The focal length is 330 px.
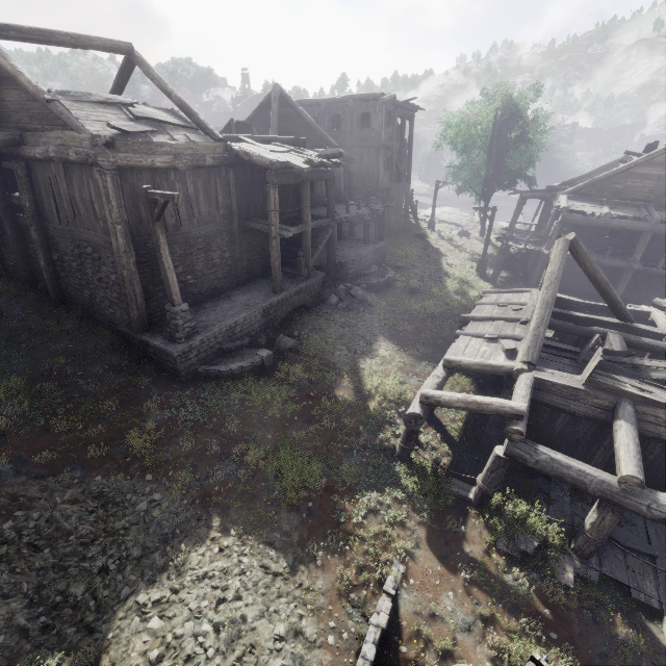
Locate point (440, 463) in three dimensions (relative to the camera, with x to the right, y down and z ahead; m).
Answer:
(3.24, 3.93, 10.02)

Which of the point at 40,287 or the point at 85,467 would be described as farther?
the point at 40,287

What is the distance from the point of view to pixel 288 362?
1298 centimetres

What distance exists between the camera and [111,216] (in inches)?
398

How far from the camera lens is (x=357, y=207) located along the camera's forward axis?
19875mm

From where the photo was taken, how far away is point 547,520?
859cm

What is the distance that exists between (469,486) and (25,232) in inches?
733

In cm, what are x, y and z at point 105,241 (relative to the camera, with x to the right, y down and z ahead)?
(-736, -295, 1077)

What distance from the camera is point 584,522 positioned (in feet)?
25.2

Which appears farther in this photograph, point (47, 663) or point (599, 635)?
point (599, 635)

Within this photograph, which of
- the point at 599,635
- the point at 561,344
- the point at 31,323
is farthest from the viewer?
the point at 31,323

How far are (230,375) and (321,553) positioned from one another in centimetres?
625

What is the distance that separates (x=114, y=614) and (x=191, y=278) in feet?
34.0

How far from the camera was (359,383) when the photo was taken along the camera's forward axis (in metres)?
12.7

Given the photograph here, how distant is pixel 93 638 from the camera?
5781mm

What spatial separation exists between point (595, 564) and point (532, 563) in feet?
4.90

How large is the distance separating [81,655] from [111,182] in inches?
430

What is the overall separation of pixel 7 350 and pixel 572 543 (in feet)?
55.9

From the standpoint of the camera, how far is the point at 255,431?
10.1 metres

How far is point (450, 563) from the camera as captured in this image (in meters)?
7.55

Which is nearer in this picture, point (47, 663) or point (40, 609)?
point (47, 663)

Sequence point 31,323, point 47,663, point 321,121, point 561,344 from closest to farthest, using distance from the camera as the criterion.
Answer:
1. point 47,663
2. point 561,344
3. point 31,323
4. point 321,121

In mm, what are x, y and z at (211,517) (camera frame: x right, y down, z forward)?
(-2844, 4333, 7812)
